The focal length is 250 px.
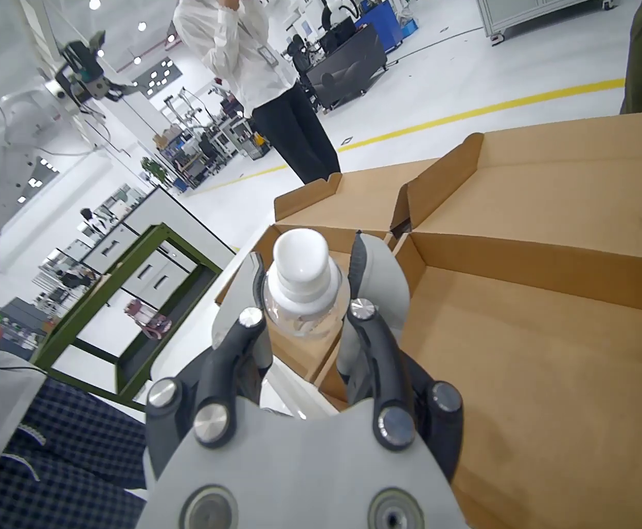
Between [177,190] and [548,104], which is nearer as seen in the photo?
[548,104]

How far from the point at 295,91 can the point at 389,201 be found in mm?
1155

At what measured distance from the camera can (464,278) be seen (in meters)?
0.298

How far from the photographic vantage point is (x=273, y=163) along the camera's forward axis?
3.671m

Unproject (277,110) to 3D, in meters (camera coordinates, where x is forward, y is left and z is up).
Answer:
(1.161, 0.224, 0.754)

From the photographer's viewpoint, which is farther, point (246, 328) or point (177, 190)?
point (177, 190)

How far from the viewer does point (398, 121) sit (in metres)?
2.111

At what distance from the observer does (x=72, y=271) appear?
4.434 metres

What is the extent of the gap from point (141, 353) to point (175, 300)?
0.942ft

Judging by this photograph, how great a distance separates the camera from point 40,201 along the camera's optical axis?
4.260 metres

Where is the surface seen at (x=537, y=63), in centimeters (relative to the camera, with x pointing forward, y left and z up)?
(150.5, -148.2, 136.7)

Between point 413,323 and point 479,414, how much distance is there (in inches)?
4.32

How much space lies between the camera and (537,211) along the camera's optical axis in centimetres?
24.1

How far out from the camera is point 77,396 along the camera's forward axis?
0.556 meters

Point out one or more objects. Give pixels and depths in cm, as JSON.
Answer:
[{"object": "white cap", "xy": [301, 281], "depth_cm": 8.6}]

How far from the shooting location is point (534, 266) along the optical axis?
0.229m

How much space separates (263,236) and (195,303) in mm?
666

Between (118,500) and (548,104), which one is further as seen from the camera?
(548,104)
